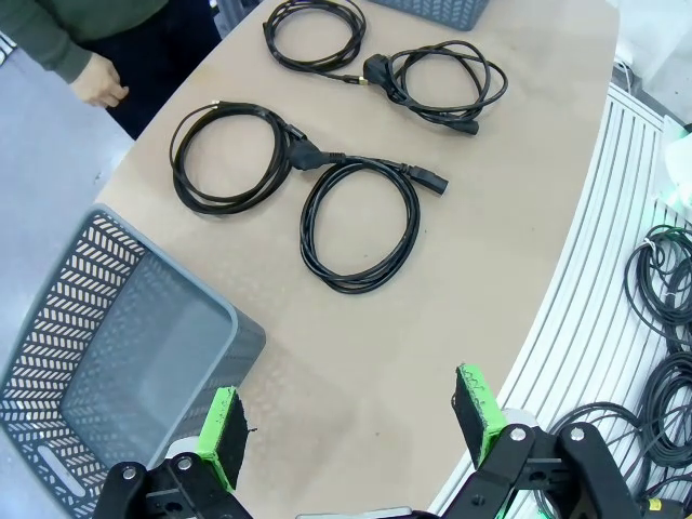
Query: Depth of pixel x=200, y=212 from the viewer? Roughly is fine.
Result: 19 inches.
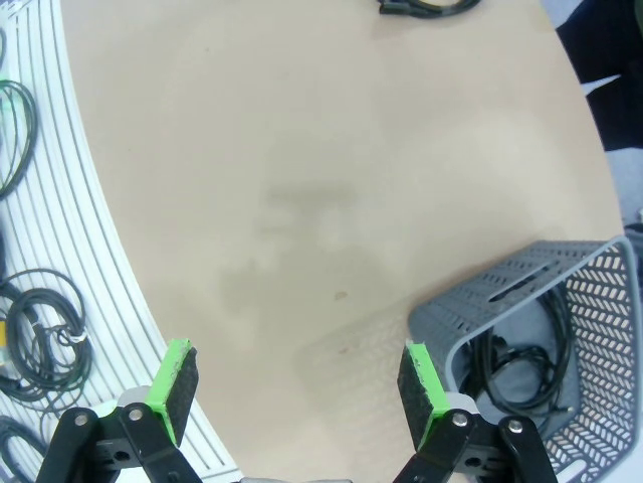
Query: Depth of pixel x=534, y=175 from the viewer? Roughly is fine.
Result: 15 inches.
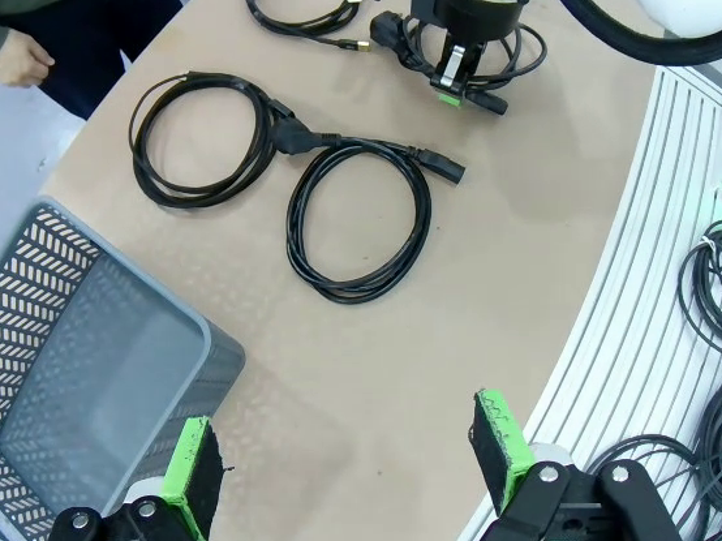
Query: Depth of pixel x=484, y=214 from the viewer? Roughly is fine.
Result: 18 inches.
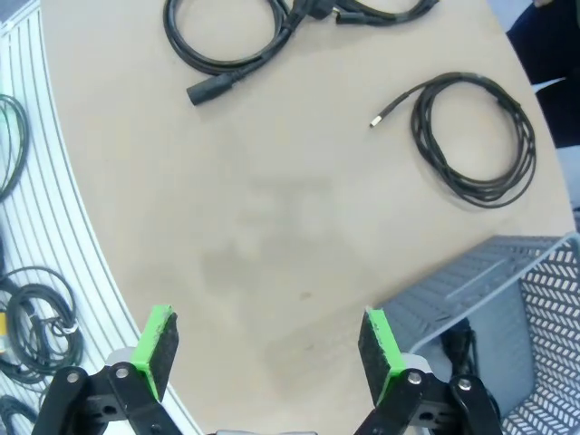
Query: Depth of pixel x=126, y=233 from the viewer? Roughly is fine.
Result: 13 inches.
